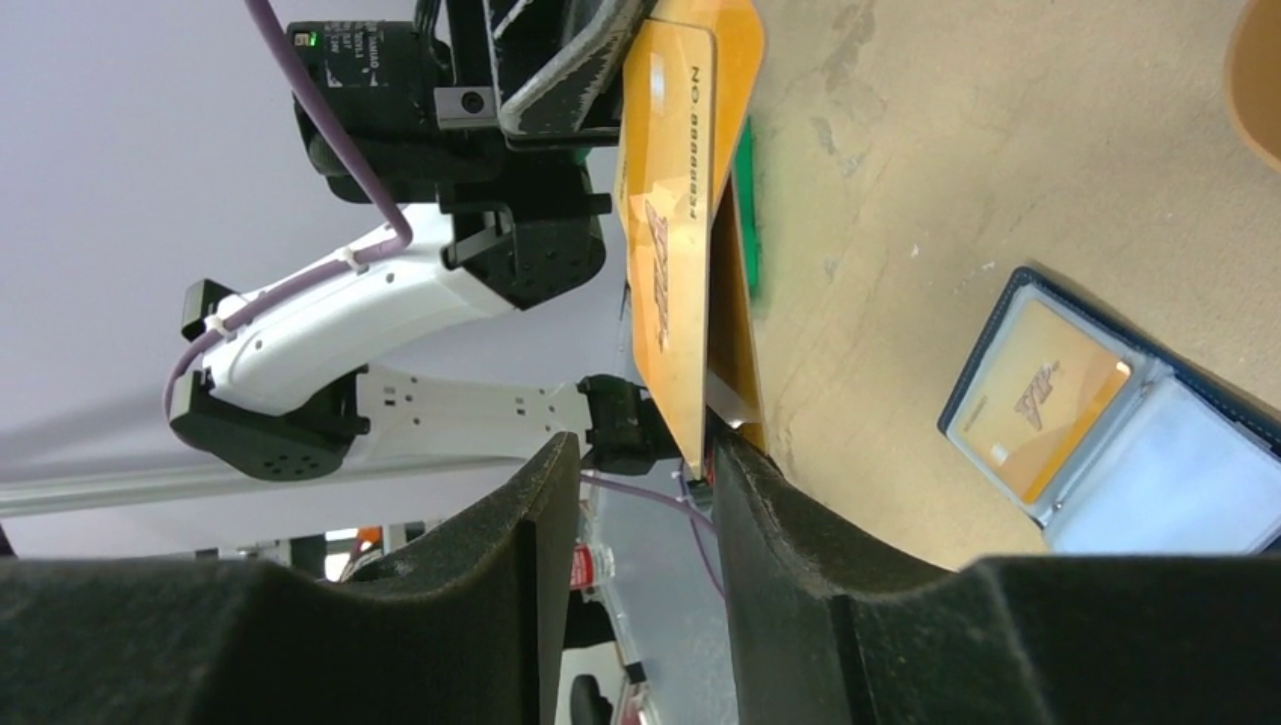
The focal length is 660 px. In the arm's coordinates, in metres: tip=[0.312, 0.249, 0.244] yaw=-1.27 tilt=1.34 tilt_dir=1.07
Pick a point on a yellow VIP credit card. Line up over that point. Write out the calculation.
Yellow VIP credit card: at (669, 68)
Where the gripper would land: (1279, 390)
Gap right in the image ≈ 0.027 m, ignoring height (the point only appears left of the landing spot because of the viewpoint)
Gap up in the image ≈ 0.072 m
Image right, in the arm's axes = (cos(yaw), sin(yaw)) = (cos(-1.27), sin(-1.27)) = (0.296, -0.955)
Image up, in the arm's axes = (-sin(yaw), cos(yaw)) = (0.955, 0.296)
Move = gap right × image right + gap up × image up = 0.027 × (0.296, -0.955) + 0.072 × (0.955, 0.296) = (0.077, -0.004) m
New position = tip + move = (0.312, 0.249) + (0.077, -0.004) = (0.389, 0.245) m
Distance to move = √(0.077² + (-0.004)²) = 0.077 m
Lined up already (within 0.02 m)? 0.077 ≥ 0.02, so no
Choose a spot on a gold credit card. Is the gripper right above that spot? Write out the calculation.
Gold credit card: at (1052, 381)
Where the gripper would land: (1279, 390)
Gap right in the image ≈ -0.076 m
Gap up in the image ≈ -0.006 m
Image right, in the arm's axes = (cos(yaw), sin(yaw)) = (cos(-1.27), sin(-1.27)) = (0.296, -0.955)
Image up, in the arm's axes = (-sin(yaw), cos(yaw)) = (0.955, 0.296)
Move = gap right × image right + gap up × image up = -0.076 × (0.296, -0.955) + (-0.006) × (0.955, 0.296) = (-0.028, 0.071) m
New position = tip + move = (0.312, 0.249) + (-0.028, 0.071) = (0.284, 0.320) m
Distance to move = √((-0.028)² + 0.071²) = 0.076 m
Lined up (within 0.02 m)? 0.076 ≥ 0.02, so no
